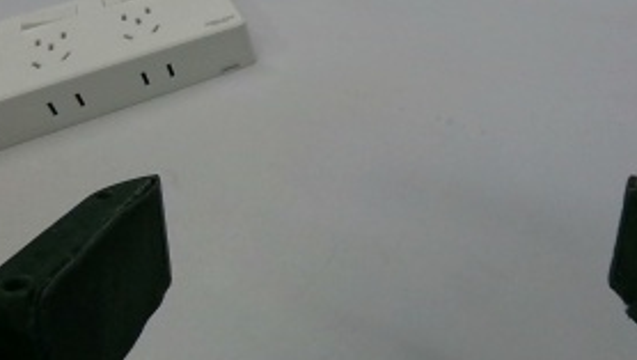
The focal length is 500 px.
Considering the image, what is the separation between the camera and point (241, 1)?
0.312m

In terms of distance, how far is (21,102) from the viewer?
0.747 feet

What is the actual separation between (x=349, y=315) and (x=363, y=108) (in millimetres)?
100

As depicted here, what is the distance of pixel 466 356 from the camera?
0.140 meters

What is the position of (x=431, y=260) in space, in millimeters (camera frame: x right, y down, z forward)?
(37, 26, 162)

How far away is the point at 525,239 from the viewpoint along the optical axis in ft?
0.534

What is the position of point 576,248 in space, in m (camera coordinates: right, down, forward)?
(0.084, 0.022, 0.158)

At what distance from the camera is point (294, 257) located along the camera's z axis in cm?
17.1

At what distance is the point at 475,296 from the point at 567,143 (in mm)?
80

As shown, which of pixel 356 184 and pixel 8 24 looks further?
pixel 8 24

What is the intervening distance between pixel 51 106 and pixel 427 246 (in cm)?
18.4

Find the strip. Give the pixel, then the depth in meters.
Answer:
(42,74), 0.233 meters

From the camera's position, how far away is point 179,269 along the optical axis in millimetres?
175

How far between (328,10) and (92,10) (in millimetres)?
130

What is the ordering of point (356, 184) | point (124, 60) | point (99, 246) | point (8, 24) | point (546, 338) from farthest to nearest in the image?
1. point (8, 24)
2. point (124, 60)
3. point (356, 184)
4. point (546, 338)
5. point (99, 246)

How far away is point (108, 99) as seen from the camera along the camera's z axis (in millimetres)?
242

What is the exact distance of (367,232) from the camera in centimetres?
17.4
